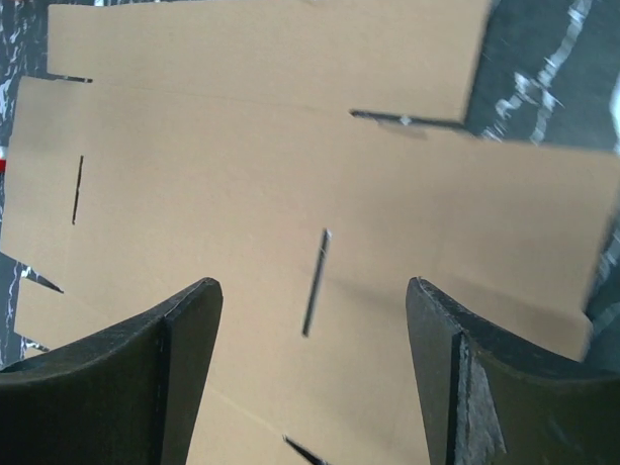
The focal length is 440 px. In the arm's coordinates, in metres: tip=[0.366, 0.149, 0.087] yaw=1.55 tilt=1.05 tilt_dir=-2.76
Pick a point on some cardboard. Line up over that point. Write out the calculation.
Cardboard: pixel (258, 161)
Where the gripper would land: (400, 279)
Offset right in the image ≈ -0.089 m
Offset up in the image ≈ 0.067 m
Image right, in the arm's axes = (cos(yaw), sin(yaw)) = (cos(1.55), sin(1.55)) = (0.021, 1.000)
Image up, in the arm's axes = (-sin(yaw), cos(yaw)) = (-1.000, 0.021)
Move = offset right * image right + offset up * image up = -0.089 * (0.021, 1.000) + 0.067 * (-1.000, 0.021) = (-0.069, -0.088) m
Target = tip + move = (0.366, 0.149) + (-0.069, -0.088) = (0.297, 0.061) m
Length of the move = sqrt((-0.069)^2 + (-0.088)^2) = 0.112 m
Lined up before the move (within 0.02 m)? 0.112 >= 0.02, so no
